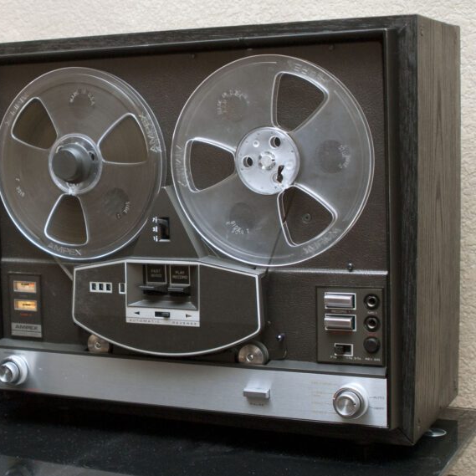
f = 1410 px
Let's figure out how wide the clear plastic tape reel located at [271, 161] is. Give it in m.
0.180 metres, roughly.

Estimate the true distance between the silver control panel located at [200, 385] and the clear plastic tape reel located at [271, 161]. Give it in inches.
approx 8.3 inches

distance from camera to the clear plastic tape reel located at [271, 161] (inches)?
Estimated at 47.3 inches.

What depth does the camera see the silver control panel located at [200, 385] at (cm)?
Roughly 125.4 centimetres from the viewpoint.

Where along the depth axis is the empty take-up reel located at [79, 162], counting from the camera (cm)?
Somewhere near 127.1 centimetres.

